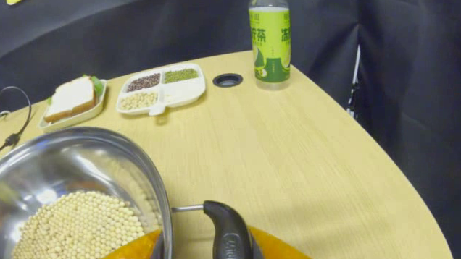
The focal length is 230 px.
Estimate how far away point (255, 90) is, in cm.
37.2
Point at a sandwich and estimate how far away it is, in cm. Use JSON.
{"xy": [75, 97], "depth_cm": 41.7}
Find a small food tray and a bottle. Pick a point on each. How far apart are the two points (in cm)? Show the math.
Small food tray: at (175, 93), depth ≈ 39.1 cm
Bottle: at (268, 8), depth ≈ 27.0 cm
Difference across the image ≈ 18.4 cm
Depth difference = 39.1 − 27.0 = 12.1 cm
Straight-line distance = √(difference across the image² + depth difference²) = √(18.4² + 12.1²) = 22.0 cm
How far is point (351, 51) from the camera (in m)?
0.633
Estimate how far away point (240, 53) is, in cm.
52.7
